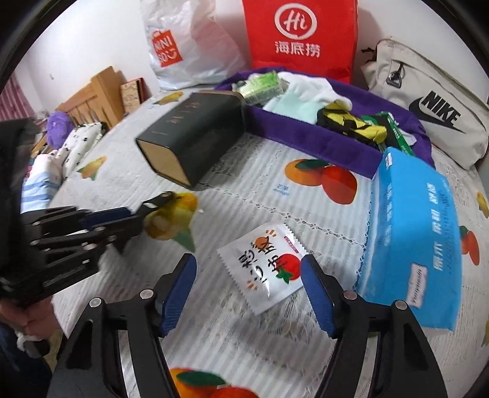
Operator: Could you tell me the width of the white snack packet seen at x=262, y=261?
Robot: 6.2 centimetres
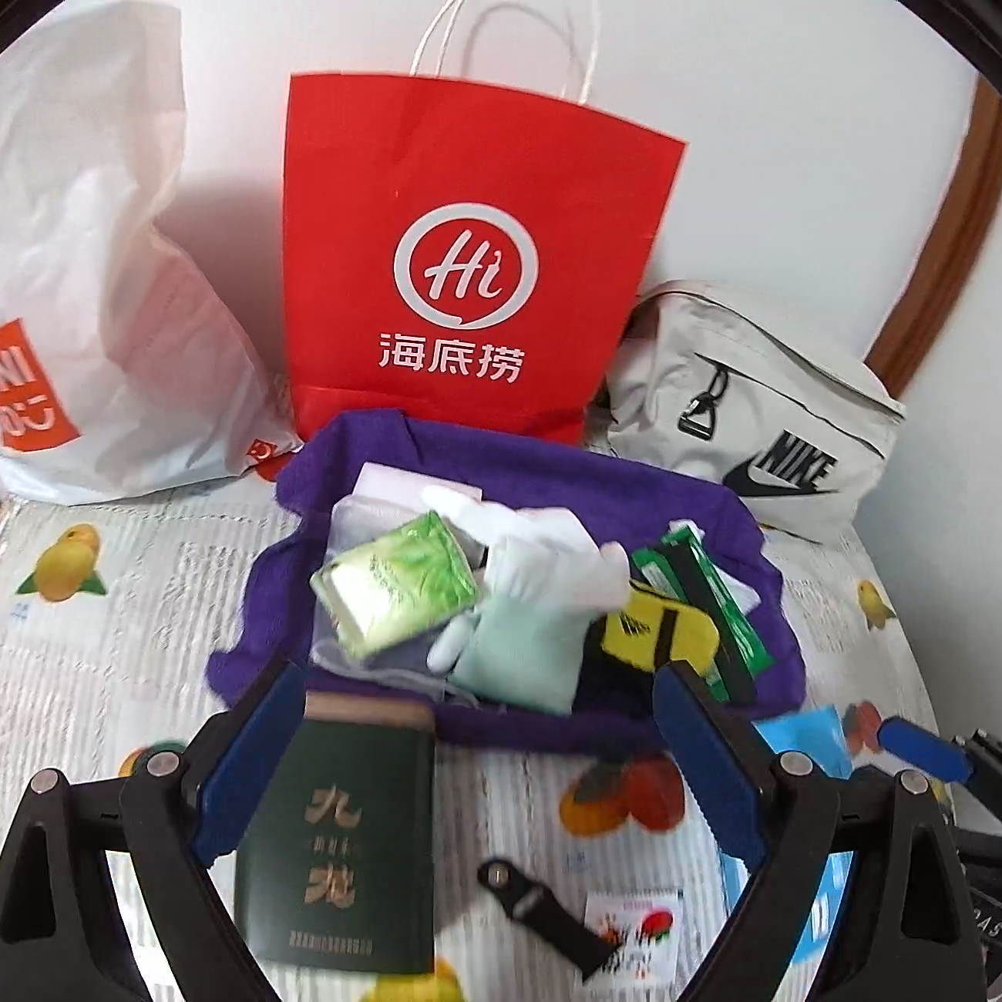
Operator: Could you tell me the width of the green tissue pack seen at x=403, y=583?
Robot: 7.6 centimetres
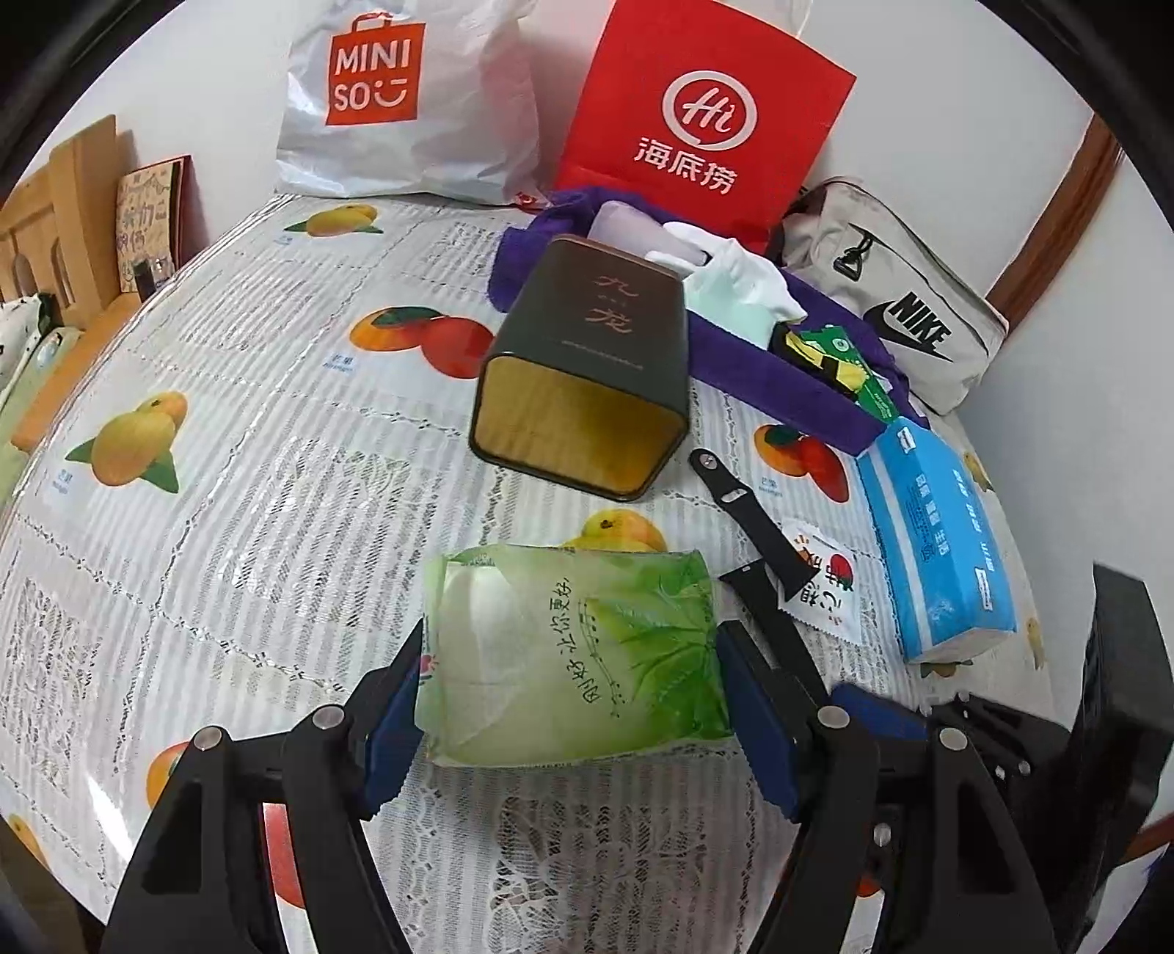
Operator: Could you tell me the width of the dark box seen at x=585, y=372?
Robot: 7.4 centimetres
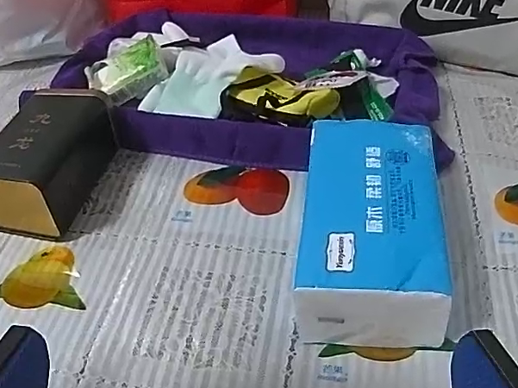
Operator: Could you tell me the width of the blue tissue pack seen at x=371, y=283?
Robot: 8.4 centimetres
